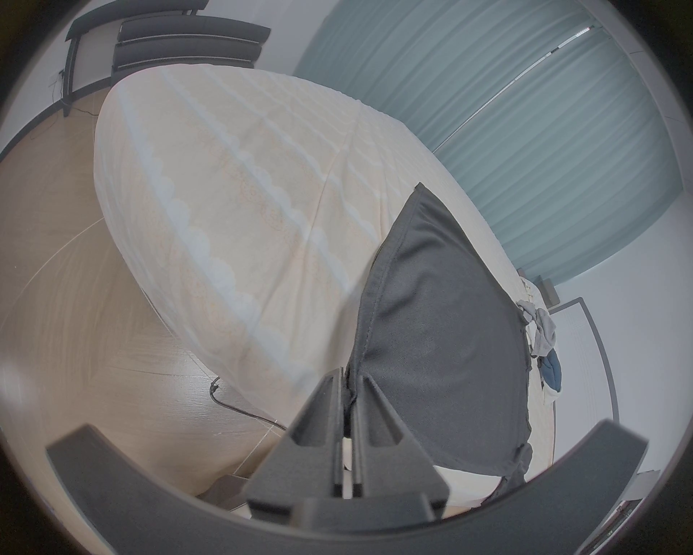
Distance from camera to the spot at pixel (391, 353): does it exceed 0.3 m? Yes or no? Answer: no
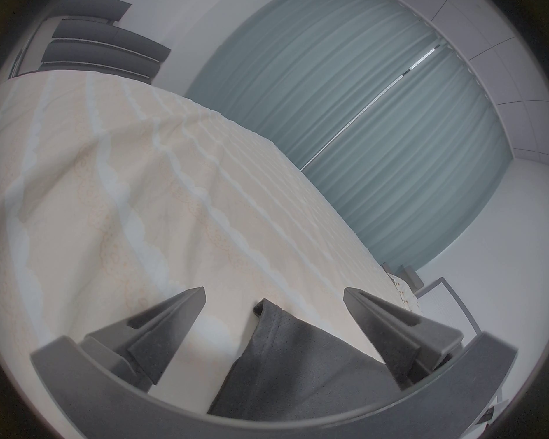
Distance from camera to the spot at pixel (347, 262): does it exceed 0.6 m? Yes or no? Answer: no
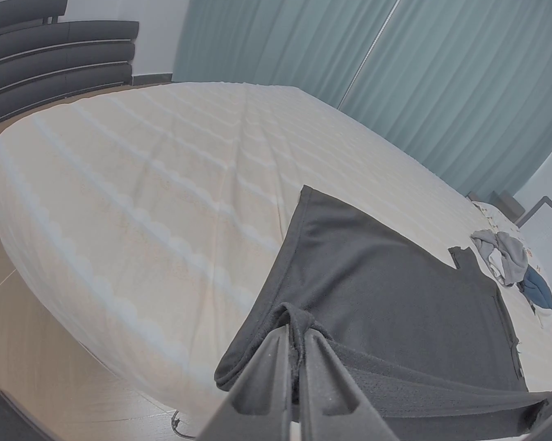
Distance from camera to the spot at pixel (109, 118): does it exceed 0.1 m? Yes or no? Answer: yes
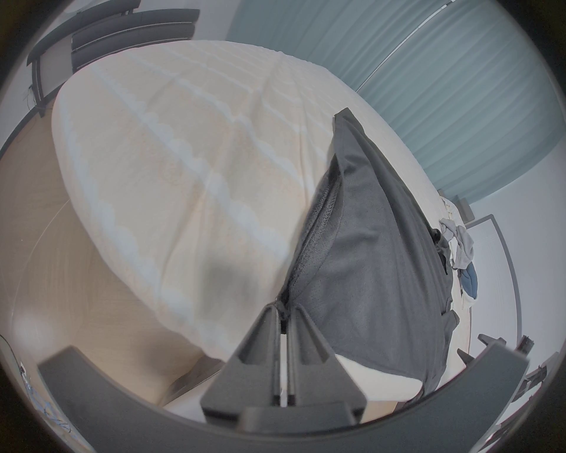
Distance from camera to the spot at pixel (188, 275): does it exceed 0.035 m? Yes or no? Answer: yes
